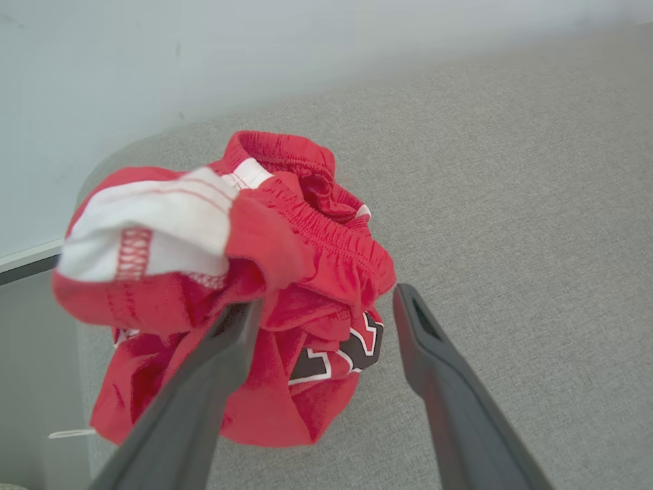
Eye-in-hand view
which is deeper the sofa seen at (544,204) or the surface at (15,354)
The surface at (15,354) is the farther one.

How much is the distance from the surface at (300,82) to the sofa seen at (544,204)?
Straight line: 14.2 inches.

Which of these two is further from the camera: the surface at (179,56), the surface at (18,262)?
The surface at (18,262), by depth.

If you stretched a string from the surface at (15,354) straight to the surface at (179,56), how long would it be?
24.6 inches or so.

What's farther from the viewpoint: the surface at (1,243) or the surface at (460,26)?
The farther one is the surface at (1,243).

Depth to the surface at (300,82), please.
Roughly 18.8 inches.

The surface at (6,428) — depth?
20.6 inches, roughly.

